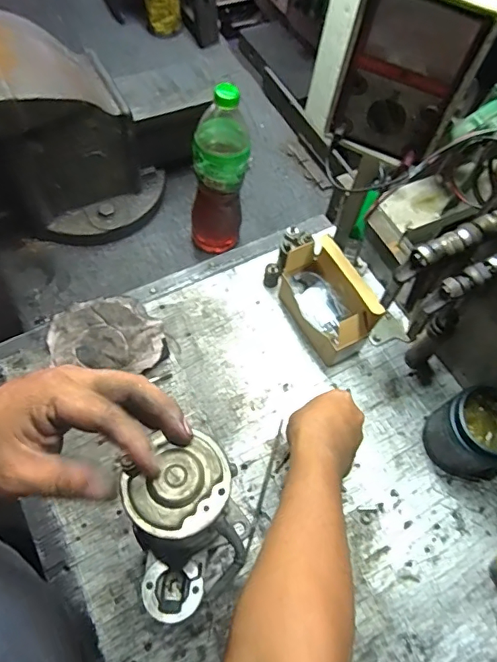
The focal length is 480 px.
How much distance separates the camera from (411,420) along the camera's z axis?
2.152 feet

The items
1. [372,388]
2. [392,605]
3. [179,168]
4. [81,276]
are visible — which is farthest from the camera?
[179,168]

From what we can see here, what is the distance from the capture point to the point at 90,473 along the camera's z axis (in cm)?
29.9

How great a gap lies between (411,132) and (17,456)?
47.8cm

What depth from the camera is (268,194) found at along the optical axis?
0.88 metres

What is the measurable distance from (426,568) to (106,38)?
113.7cm

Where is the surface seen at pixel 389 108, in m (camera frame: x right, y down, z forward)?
(0.148, -0.233, 0.504)

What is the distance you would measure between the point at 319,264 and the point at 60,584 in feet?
1.71

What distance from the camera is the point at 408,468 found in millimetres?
624

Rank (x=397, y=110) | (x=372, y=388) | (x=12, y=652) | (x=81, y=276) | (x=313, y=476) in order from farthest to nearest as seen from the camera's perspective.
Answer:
(x=81, y=276) > (x=372, y=388) > (x=397, y=110) > (x=313, y=476) > (x=12, y=652)

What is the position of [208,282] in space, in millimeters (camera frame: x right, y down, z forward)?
(-62, -75, 737)

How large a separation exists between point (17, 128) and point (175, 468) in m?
0.47

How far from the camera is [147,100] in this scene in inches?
28.60

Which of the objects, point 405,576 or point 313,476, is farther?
point 405,576

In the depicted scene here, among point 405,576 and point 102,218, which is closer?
point 405,576

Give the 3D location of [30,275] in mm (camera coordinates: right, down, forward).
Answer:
(-337, -86, 747)

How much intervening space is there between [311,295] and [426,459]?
0.872ft

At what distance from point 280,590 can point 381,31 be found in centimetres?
49.5

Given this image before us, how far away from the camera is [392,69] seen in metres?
0.47

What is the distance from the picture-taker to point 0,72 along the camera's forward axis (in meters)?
0.56

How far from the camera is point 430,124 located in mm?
493

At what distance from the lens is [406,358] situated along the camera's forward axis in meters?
0.69

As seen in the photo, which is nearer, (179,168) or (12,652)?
(12,652)
